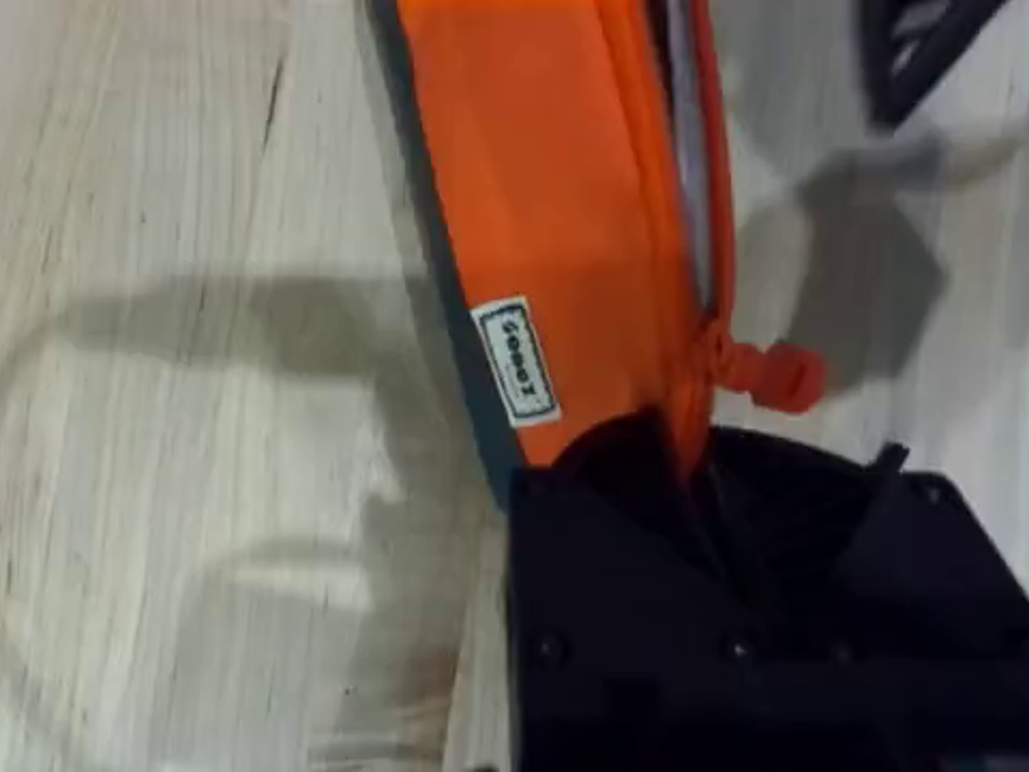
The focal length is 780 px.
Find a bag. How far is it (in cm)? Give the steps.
Pixel: (562, 236)
Opposite edges: (456, 264), (730, 178)
Span in the image = sqrt((730 - 456)^2 + (264 - 178)^2) = 287 px
Actual span ≈ 7.3 cm
Depth = focal length * actual span / span in the image = 780 * 7.3 / 287 = 19.8 cm
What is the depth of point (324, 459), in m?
0.264
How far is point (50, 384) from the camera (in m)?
0.251
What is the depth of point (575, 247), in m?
0.194
